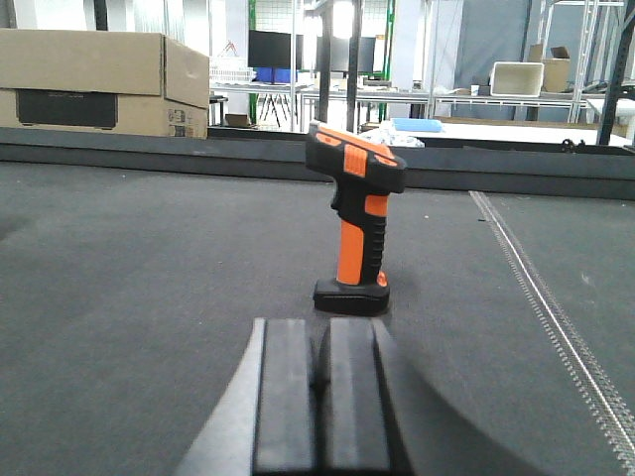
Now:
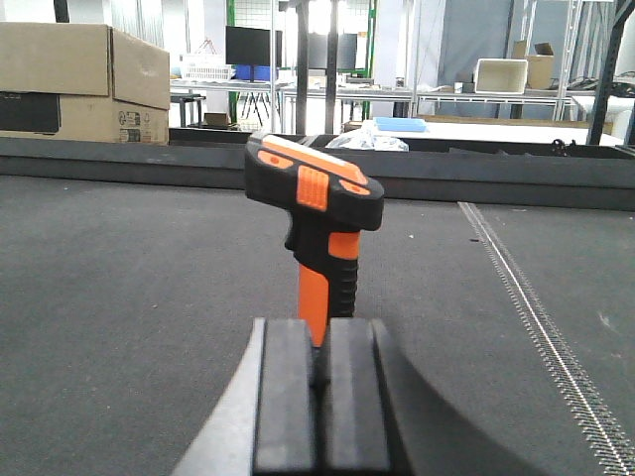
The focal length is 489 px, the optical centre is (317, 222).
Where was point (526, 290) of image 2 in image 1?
[522, 256]
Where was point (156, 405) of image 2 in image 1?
[234, 322]
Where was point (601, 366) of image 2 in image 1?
[577, 307]
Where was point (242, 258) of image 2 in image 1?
[284, 231]
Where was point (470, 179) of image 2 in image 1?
[480, 171]
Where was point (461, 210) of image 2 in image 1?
[471, 197]
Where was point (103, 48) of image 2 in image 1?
[157, 53]
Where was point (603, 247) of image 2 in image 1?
[594, 227]
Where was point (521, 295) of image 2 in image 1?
[517, 260]
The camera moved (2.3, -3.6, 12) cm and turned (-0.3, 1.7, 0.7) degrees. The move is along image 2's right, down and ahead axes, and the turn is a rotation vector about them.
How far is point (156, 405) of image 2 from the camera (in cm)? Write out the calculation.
Same point in image 1: (234, 322)
Lens distortion: small
With the camera's turn undone = (234, 322) rotated by (0.3, -1.7, -0.7) degrees = (220, 321)
Shift in y = 321 - 405 = -84 px
Pixels from centre = 321 - 222 = 99 px
Depth = (focal length · move down - pixels from centre · move ahead) / shift = (489 · (-3.6) - 99 · 12) / (-84) = (-1760.4 - 1188) / (-84) = -2948.4 / (-84) = 35.1 cm
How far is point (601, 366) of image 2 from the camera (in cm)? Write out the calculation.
Same point in image 1: (577, 307)
Lens distortion: small
With the camera's turn undone = (577, 307) rotated by (0.3, -1.7, -0.7) degrees = (559, 300)
Shift in y = 300 - 366 = -66 px
Pixels from centre = 300 - 222 = 78 px
Depth = (focal length · move down - pixels from centre · move ahead) / shift = (489 · (-3.6) - 78 · 12) / (-66) = (-1760.4 - 936) / (-66) = -2696.4 / (-66) = 40.9 cm
